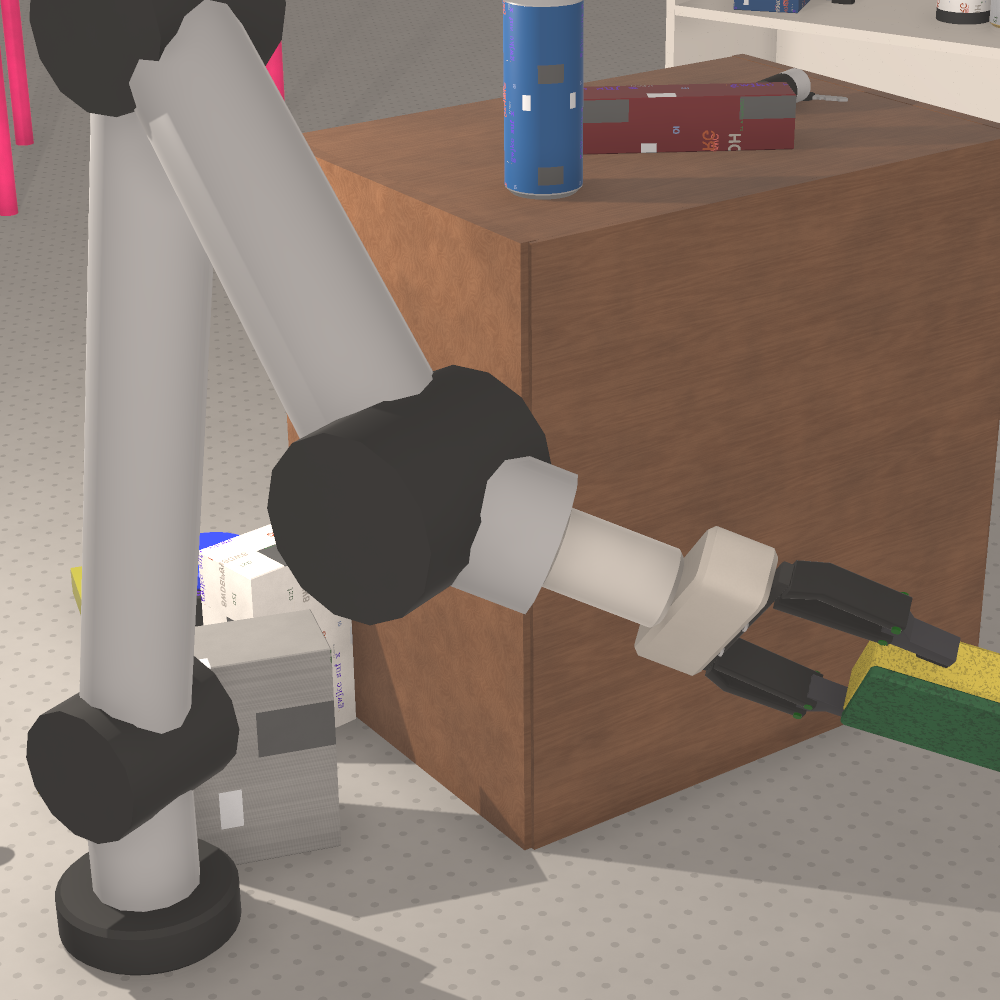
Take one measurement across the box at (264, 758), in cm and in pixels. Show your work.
Physical size ≈ 17.4 cm
Edge pixels: (257, 617), (269, 858)
Size in pixels = √((269 - 257)² + (858 - 617)²) = 241 px
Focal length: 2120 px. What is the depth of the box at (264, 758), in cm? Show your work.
Depth = focal length × physical size / size in pixels = 2120 × 17.4 / 241 = 153.1 cm
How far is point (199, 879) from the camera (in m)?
1.43
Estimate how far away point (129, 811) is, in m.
1.33
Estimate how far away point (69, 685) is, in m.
1.75
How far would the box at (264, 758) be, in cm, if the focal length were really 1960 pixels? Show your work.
Depth = focal length × physical size / size in pixels = 1960 × 17.4 / 241 = 141.5 cm
